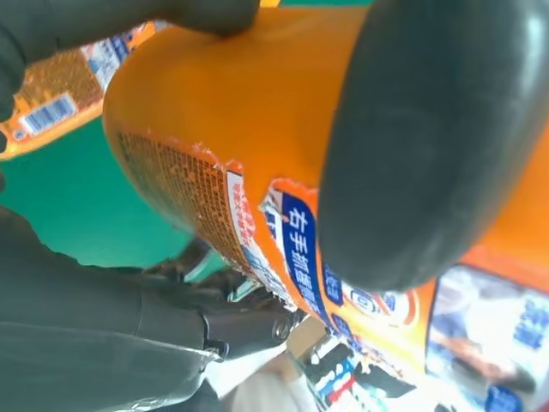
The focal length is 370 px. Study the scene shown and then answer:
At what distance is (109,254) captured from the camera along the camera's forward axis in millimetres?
441

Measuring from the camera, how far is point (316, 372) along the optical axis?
2.952 ft

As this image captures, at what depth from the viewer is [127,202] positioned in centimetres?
40.7

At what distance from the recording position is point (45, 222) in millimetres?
361

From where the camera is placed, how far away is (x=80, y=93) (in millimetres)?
223

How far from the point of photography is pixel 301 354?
0.918 metres

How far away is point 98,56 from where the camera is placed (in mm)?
218

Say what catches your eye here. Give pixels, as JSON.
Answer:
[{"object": "bottle", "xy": [237, 103]}]
